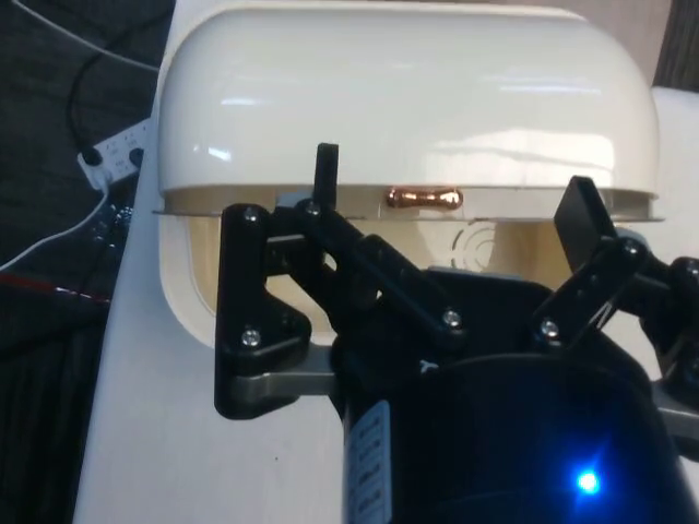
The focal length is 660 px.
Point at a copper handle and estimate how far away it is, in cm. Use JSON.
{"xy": [425, 197], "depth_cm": 36.9}
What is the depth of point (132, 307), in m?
0.648
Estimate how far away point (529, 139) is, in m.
0.381
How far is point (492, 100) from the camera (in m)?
0.383
